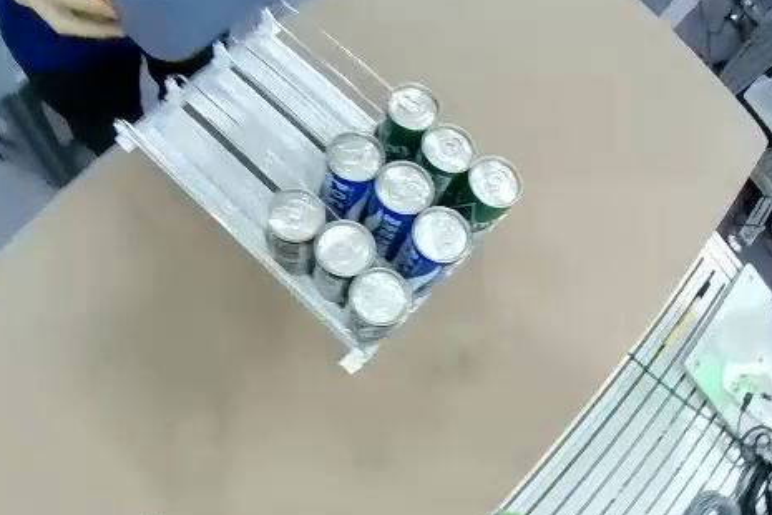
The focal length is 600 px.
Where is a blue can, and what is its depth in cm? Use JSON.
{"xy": [356, 155], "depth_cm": 51.5}
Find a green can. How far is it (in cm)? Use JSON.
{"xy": [412, 110], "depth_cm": 52.5}
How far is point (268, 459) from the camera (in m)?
0.609
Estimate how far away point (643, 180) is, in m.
0.691
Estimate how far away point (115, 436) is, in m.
0.600
